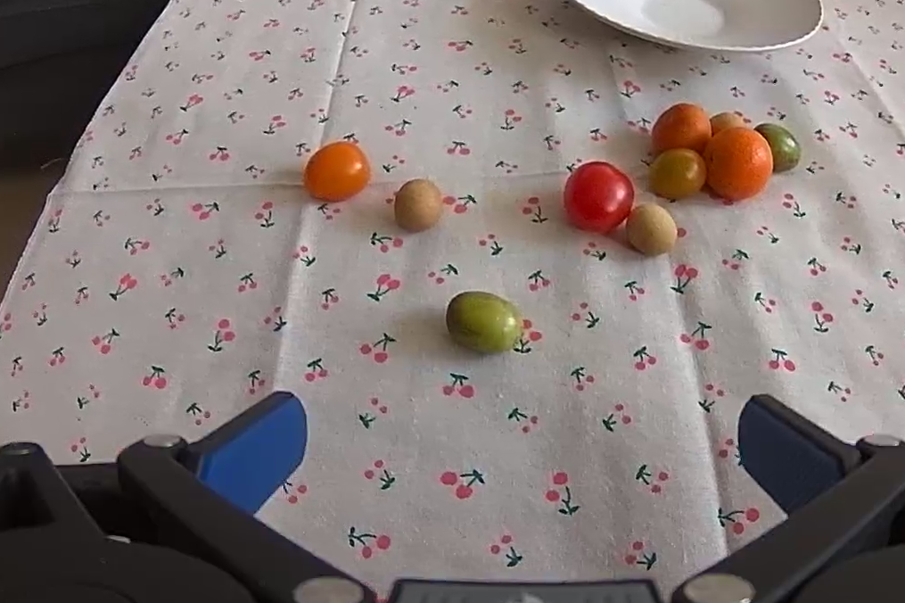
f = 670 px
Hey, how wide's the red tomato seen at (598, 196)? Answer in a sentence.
The span of the red tomato seen at (598, 196) from edge to edge is 0.036 m.
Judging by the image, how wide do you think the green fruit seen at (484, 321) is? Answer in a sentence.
The green fruit seen at (484, 321) measures 0.035 m across.
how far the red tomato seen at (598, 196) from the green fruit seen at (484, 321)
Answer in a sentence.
The distance separating the red tomato seen at (598, 196) and the green fruit seen at (484, 321) is roughly 0.092 m.
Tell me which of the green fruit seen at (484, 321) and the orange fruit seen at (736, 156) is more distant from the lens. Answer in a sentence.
Out of the green fruit seen at (484, 321) and the orange fruit seen at (736, 156), the one further from the camera is the orange fruit.
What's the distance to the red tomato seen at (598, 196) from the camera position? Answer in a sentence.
As far as I can tell, the red tomato seen at (598, 196) is 0.337 m from the camera.
